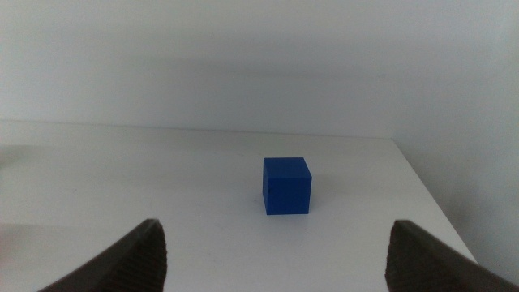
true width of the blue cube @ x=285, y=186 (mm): 55
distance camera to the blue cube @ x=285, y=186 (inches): 16
